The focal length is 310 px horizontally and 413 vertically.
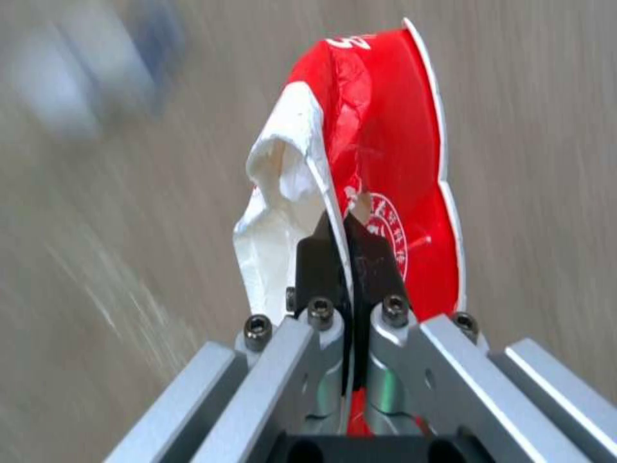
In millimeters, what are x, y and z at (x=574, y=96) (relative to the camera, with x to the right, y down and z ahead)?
(229, -87, 269)

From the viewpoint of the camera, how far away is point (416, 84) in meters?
0.151

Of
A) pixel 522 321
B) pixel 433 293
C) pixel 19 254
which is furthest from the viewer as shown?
pixel 19 254

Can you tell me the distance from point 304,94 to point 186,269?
22.3cm

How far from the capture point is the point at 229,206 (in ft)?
1.008

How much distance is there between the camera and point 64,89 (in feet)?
1.146

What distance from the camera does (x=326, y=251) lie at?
0.116 m

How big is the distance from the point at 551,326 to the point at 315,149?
0.755 ft

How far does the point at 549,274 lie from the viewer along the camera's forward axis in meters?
0.242

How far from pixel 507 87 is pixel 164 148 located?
13.41 inches

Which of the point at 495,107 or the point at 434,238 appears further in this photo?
the point at 495,107

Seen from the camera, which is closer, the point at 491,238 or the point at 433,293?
the point at 433,293

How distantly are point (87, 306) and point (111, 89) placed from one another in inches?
7.53

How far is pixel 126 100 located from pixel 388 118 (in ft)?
1.112

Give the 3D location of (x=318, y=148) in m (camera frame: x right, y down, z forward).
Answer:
(0.004, -0.023, 0.114)

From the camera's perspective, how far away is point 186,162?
1.075ft

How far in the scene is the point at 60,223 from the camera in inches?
13.38

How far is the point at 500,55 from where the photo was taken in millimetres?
290

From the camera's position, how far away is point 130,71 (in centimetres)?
34.8

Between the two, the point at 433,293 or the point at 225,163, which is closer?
the point at 433,293

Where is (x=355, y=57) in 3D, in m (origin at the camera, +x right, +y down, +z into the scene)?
(0.021, -0.059, 0.141)

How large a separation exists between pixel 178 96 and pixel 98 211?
0.417 feet

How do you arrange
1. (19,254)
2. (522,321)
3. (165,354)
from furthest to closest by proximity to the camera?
1. (19,254)
2. (165,354)
3. (522,321)
